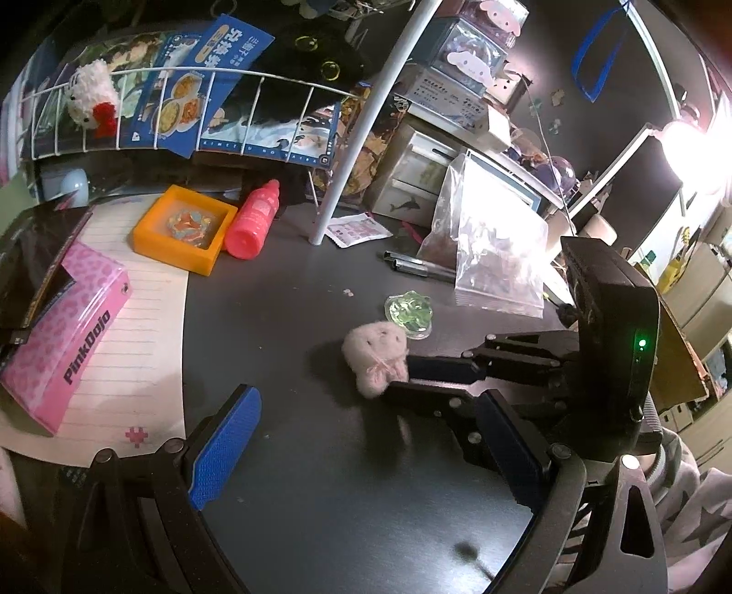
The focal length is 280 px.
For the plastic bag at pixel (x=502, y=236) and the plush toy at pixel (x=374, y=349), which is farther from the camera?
plastic bag
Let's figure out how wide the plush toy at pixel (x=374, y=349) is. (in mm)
41
